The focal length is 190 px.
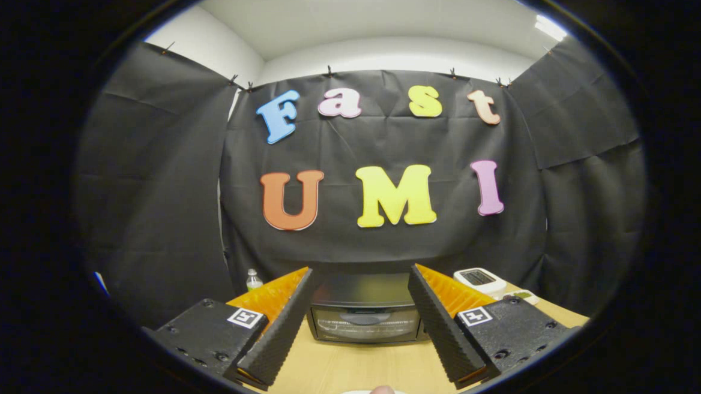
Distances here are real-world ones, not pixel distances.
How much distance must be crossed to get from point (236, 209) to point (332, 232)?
485 mm

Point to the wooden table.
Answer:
(357, 367)

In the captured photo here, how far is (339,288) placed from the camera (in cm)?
48.1

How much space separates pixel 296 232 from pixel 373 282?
0.430 meters

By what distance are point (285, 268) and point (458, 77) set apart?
1611mm

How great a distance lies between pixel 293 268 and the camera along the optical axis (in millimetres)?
778

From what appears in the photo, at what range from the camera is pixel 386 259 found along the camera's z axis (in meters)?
0.748

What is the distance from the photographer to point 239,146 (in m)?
0.856

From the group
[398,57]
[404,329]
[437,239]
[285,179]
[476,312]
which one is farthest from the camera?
[398,57]

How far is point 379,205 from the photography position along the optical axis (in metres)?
0.817

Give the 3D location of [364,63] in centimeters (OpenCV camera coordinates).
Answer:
(7.7, -110.6, 105.9)

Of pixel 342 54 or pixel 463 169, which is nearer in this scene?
pixel 463 169

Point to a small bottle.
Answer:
(253,278)

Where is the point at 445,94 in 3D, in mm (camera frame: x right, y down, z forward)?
(546, -690, 869)

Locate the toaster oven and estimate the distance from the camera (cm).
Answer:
[364, 315], 35.5 cm

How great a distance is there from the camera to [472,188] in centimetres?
75.9

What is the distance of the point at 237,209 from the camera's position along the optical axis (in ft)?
2.675

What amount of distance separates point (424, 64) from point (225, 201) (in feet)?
5.294

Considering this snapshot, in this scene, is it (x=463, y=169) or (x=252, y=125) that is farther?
(x=252, y=125)

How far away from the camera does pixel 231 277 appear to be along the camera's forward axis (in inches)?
31.28
